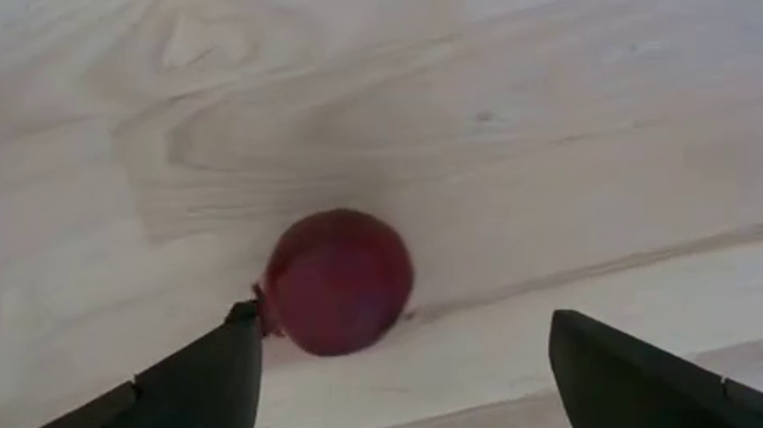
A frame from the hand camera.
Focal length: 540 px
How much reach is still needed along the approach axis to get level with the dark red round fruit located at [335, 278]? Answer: Around 4.4 centimetres forward.
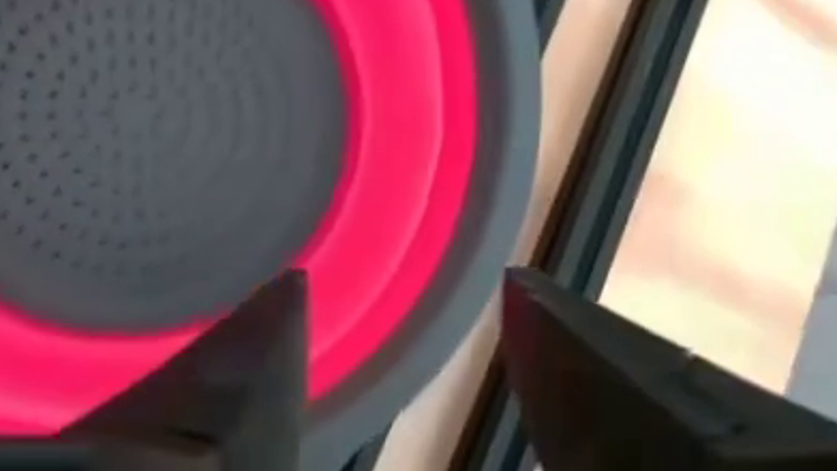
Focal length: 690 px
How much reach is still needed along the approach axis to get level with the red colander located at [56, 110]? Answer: Around 12.1 centimetres forward.
